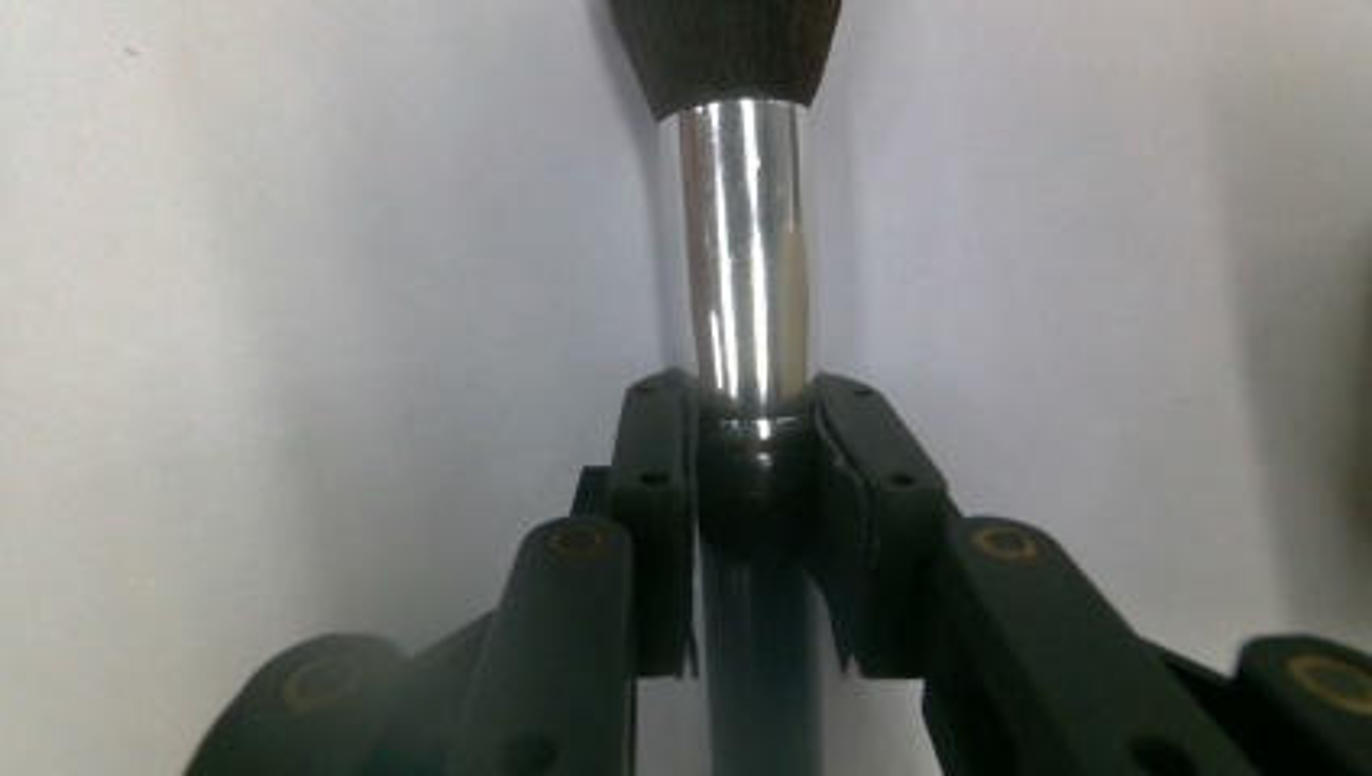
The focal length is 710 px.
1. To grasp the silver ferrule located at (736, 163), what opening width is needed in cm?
1.6 cm
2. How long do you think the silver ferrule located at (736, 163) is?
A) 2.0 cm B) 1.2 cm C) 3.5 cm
C) 3.5 cm
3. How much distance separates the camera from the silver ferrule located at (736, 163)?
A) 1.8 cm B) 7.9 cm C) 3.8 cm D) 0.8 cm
B) 7.9 cm
